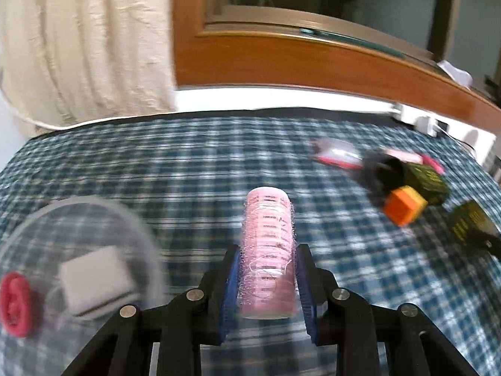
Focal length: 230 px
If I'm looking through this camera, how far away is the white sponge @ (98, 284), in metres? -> 0.124 metres
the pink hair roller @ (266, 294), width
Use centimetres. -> 2.5 centimetres
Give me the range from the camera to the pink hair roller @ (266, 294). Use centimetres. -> 9.7 centimetres
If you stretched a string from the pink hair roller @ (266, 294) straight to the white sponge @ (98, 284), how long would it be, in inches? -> 5.1 inches
